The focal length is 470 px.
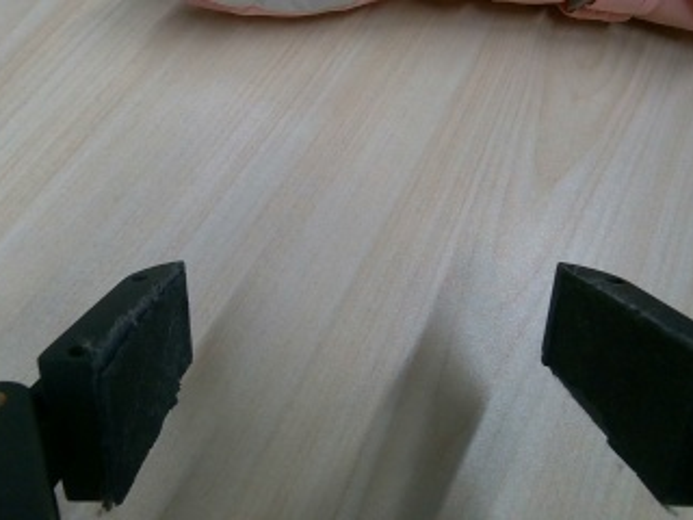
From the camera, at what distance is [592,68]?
0.16 meters

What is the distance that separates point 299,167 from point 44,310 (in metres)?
0.07

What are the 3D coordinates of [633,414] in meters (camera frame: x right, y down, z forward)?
(0.044, 0.024, 0.073)

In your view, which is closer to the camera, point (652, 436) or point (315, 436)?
point (652, 436)

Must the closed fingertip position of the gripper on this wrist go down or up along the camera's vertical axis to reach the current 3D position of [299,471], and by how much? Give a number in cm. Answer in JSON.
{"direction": "down", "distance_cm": 4.1}

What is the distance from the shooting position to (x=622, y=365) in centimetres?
7.5

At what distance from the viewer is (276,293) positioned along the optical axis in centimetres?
11.7

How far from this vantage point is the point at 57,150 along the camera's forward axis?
0.12 metres

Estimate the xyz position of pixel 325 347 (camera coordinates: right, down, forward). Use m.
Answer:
(-0.005, 0.021, 0.114)

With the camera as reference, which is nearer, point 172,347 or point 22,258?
point 172,347

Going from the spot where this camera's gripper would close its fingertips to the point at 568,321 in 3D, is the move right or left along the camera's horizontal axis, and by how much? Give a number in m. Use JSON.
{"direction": "right", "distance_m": 0.036}

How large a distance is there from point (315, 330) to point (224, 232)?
3.5 cm

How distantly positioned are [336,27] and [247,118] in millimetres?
46

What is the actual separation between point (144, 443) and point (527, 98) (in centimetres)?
14.7

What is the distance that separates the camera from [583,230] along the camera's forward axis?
0.457 feet

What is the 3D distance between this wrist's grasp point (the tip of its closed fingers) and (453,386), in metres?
0.03

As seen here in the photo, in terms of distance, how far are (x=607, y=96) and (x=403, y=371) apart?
119 mm

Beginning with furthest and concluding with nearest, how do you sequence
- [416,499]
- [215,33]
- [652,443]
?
[215,33], [416,499], [652,443]

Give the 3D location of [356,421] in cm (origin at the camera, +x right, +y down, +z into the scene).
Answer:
(0.2, 3.8, 10.9)

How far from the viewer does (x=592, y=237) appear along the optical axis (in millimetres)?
139

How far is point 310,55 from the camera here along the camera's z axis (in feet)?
0.48

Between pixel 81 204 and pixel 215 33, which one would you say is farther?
pixel 215 33

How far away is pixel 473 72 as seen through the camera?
15.4 centimetres

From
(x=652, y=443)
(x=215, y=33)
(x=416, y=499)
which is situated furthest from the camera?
(x=215, y=33)

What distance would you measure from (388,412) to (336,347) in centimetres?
1.9

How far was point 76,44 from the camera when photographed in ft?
0.44

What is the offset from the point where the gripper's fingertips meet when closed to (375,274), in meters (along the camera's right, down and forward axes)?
(0.002, -0.003, 0.010)
